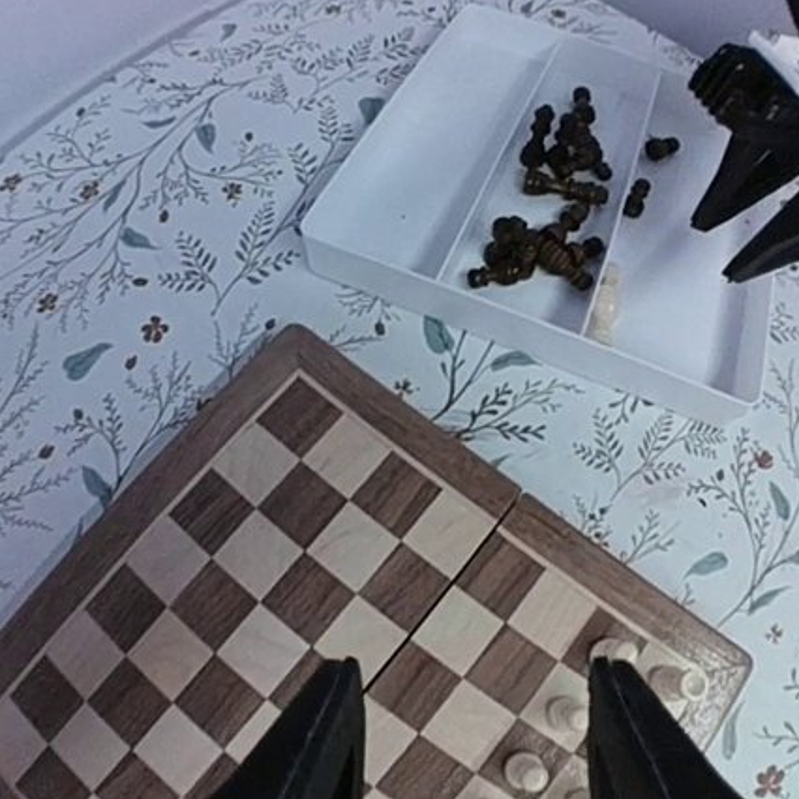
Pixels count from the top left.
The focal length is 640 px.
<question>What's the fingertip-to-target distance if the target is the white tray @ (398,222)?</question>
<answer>32.1 cm.</answer>
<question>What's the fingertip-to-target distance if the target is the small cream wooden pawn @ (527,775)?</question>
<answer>17.8 cm.</answer>
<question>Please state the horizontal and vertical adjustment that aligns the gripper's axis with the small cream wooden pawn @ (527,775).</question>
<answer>2.1 cm to the right, then 16.3 cm down.</answer>
